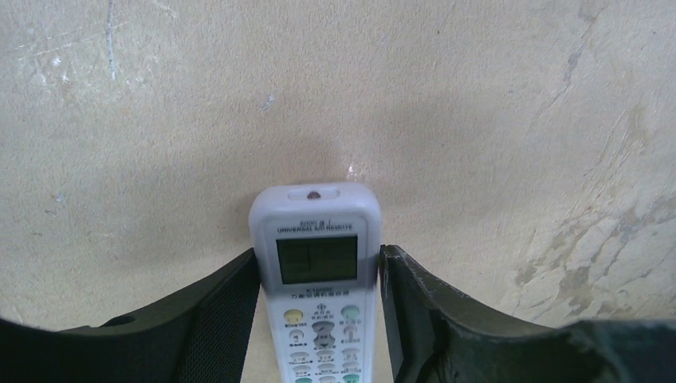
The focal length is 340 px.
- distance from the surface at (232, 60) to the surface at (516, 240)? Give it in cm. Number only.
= 18.5
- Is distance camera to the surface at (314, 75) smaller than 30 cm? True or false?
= true
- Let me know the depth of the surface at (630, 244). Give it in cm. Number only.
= 23.8
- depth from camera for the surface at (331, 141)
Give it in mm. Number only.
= 154
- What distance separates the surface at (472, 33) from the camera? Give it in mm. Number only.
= 151
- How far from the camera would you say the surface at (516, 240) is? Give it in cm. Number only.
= 20.8
